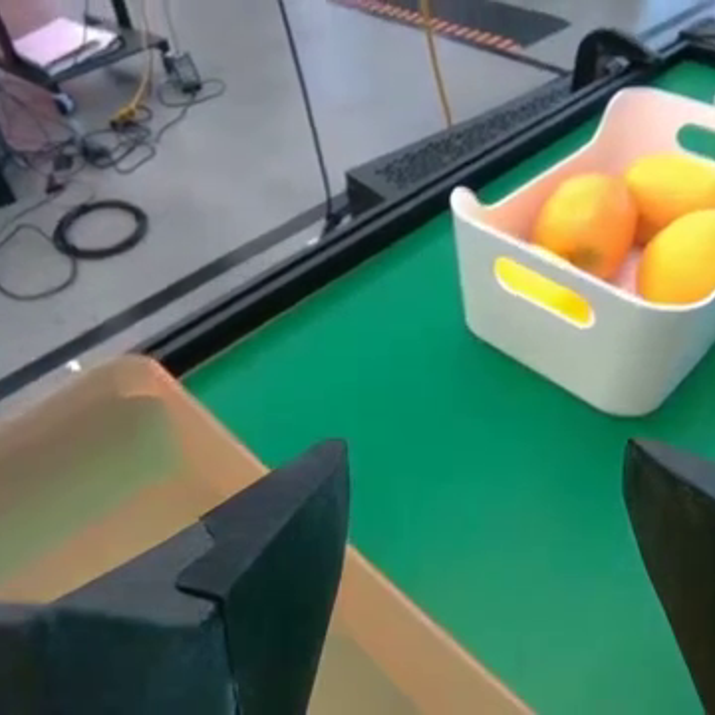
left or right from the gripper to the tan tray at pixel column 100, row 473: Left.
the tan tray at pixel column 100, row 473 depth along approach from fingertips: 6.0 inches.
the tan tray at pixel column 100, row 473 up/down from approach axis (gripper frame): Down by 3.4 inches.
